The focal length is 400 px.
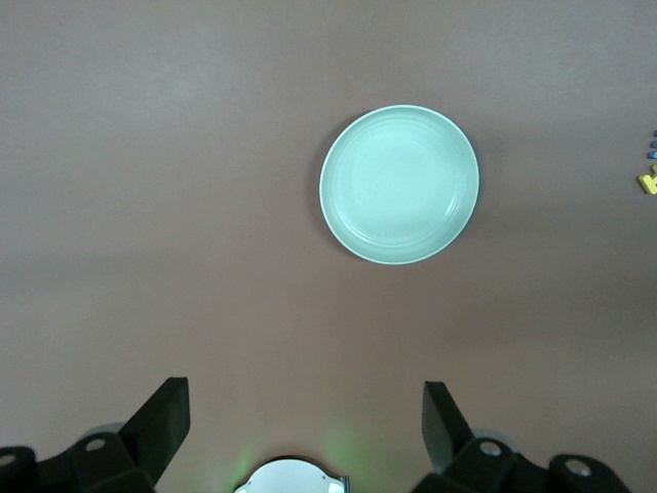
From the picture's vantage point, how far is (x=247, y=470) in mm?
670

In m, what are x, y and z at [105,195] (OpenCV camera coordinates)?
(-0.293, -0.071, 0.511)

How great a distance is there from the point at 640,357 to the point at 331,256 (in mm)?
519

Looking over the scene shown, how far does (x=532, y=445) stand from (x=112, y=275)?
721mm

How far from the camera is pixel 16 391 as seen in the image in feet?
1.977

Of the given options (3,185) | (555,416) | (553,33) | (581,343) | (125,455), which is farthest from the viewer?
(555,416)

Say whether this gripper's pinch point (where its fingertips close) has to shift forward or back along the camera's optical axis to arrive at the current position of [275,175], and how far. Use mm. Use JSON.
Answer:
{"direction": "forward", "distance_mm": 344}

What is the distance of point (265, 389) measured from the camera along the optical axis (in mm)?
618

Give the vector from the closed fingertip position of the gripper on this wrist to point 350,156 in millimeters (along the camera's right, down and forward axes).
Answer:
(34, -181, 336)

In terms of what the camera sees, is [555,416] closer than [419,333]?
No

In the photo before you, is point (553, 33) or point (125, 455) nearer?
point (125, 455)

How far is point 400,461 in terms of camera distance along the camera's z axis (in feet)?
2.214

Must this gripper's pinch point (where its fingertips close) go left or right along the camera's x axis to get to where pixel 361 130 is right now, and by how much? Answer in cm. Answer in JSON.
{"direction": "right", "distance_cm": 4.7}

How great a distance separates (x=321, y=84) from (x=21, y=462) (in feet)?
1.509

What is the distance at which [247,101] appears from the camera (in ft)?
1.574

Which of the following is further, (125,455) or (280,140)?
(280,140)

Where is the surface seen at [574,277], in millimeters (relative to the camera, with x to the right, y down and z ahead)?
(352, 39, 574)

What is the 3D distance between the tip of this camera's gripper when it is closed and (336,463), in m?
0.588

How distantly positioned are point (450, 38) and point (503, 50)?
6.7 centimetres

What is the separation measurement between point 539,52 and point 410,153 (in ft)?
0.627

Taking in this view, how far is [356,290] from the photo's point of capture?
56.6cm

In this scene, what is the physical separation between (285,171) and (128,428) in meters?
0.421

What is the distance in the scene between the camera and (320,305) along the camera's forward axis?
572mm

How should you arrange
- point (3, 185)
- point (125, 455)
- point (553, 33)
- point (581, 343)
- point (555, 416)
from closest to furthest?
point (125, 455) < point (553, 33) < point (3, 185) < point (581, 343) < point (555, 416)

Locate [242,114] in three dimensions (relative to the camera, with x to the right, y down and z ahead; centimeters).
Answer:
(-10.9, -16.7, 48.4)

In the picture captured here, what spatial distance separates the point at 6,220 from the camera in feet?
1.695

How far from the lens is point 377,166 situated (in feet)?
1.662
